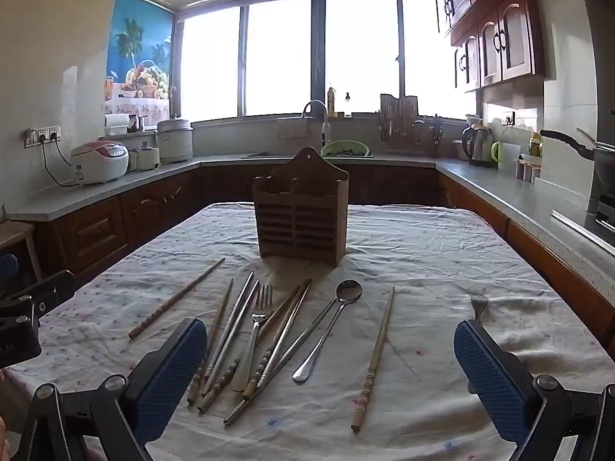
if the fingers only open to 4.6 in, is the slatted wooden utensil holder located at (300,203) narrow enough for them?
No

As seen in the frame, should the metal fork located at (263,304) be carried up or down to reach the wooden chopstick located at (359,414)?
Down

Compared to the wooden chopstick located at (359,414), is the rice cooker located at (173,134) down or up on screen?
Up

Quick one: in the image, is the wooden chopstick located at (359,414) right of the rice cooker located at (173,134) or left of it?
Right

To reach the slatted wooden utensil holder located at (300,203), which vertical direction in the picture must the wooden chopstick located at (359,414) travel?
Up

